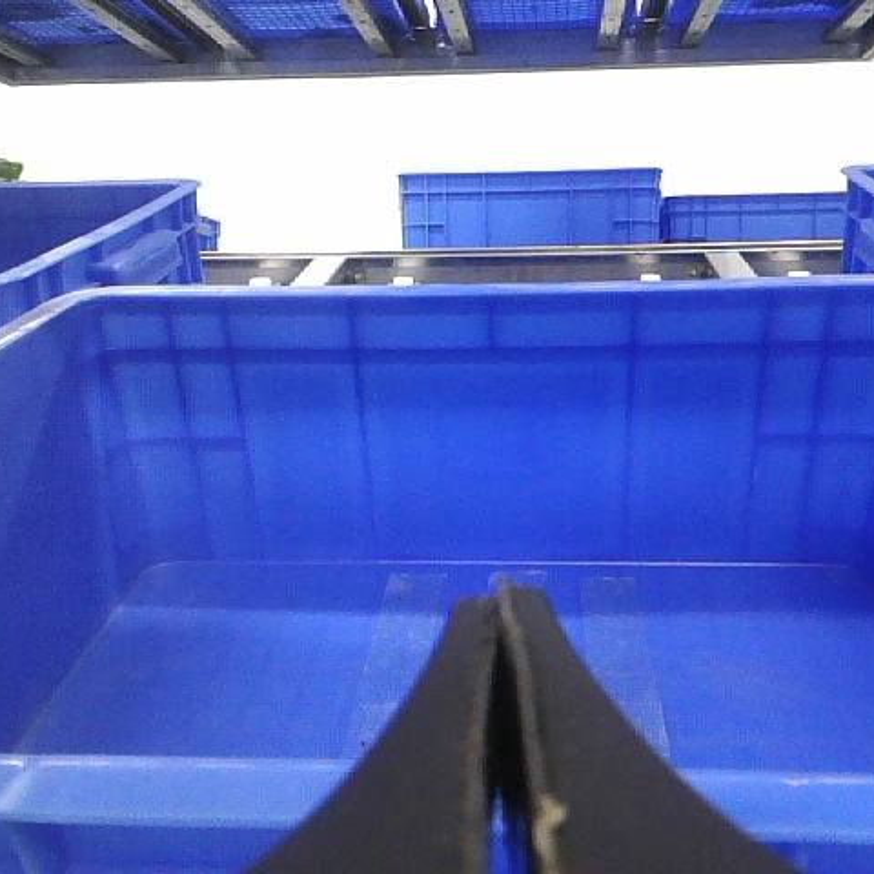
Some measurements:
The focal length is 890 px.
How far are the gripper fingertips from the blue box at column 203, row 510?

~39.7 centimeters

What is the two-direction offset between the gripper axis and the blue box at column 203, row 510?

15.3 centimeters left and 14.5 centimeters down

